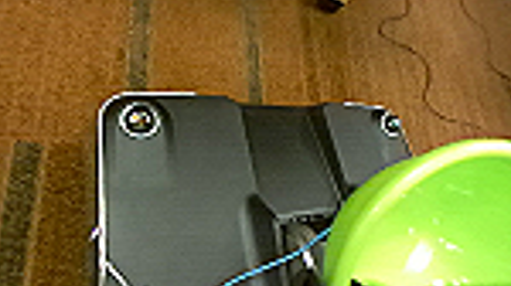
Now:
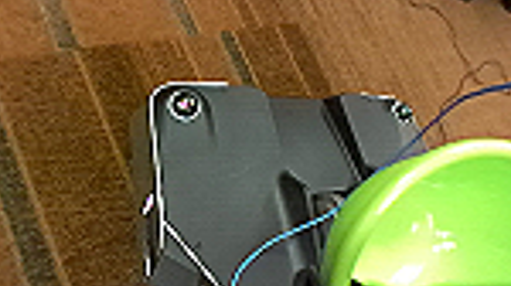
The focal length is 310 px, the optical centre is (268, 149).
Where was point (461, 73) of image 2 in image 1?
hidden
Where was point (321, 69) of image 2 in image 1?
hidden
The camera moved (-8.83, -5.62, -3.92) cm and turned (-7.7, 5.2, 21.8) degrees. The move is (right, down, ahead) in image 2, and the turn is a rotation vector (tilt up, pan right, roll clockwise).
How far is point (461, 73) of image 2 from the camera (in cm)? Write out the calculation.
In image 1: hidden, so can't triangulate
Estimated depth ≈ 159.3 cm
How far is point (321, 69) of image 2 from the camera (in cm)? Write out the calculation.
In image 1: hidden, so can't triangulate
Estimated depth ≈ 114.1 cm
